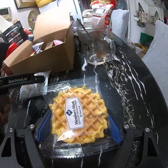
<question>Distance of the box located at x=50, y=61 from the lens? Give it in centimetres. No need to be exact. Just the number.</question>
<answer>20</answer>
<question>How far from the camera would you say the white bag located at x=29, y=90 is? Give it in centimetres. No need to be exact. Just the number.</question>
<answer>17</answer>
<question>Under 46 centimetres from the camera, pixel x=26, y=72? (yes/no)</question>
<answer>yes</answer>
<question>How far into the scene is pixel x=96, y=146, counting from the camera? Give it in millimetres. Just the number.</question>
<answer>93</answer>
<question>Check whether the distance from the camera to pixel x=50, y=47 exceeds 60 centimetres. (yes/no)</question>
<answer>no</answer>
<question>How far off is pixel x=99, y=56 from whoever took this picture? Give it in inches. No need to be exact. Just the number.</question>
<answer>8</answer>
